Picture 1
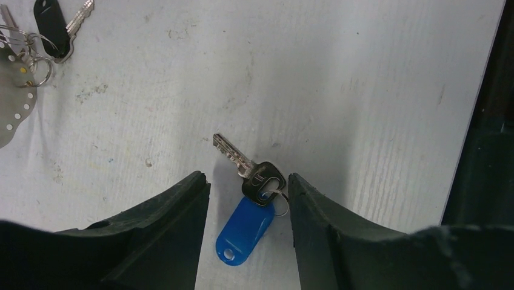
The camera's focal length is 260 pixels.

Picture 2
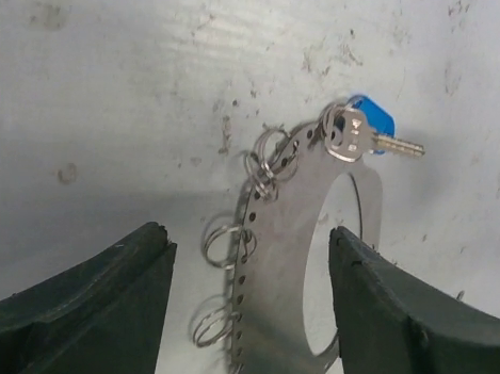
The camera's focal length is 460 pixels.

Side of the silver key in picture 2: right.
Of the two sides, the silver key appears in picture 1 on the left.
